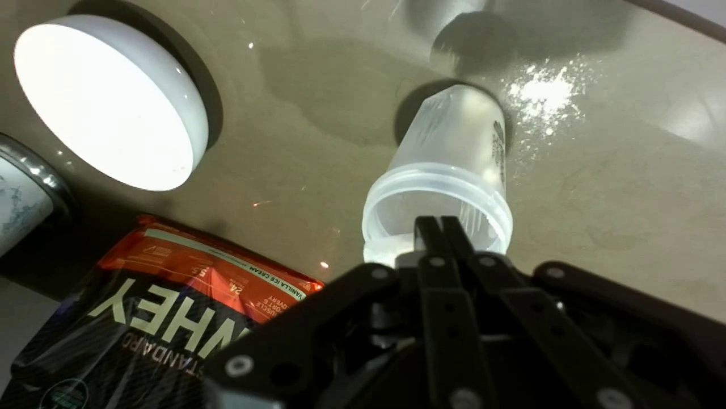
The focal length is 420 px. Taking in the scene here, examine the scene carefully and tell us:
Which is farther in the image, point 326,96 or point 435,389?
point 326,96

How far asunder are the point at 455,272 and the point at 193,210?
1.630ft

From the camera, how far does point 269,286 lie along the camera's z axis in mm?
538

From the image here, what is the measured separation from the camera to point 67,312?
47.3cm

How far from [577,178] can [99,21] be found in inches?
15.86

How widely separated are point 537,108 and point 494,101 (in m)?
0.033

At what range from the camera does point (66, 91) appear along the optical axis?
1.182 feet

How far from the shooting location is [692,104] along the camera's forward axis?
282 mm

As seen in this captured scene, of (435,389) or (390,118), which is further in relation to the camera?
(390,118)

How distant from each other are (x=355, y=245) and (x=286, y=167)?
0.418ft

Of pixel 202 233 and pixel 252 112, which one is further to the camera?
pixel 202 233

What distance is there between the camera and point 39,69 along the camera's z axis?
1.151ft

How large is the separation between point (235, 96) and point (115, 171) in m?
0.147

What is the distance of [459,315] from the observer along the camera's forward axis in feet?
0.310

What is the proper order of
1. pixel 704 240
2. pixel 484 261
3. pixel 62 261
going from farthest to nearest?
pixel 62 261 → pixel 704 240 → pixel 484 261

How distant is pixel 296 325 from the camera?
97 mm

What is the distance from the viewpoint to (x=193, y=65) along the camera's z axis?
1.262ft

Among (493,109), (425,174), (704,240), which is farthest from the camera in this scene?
(704,240)

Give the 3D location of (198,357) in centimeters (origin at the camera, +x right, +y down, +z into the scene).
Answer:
(-19.0, 17.3, 47.4)

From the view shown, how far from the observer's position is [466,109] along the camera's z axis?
29.1cm

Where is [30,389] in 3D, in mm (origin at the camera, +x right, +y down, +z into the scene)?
(-355, 195, 441)

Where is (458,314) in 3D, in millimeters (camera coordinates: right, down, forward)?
(21, 25, 94)

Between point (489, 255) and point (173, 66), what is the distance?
1.043 ft
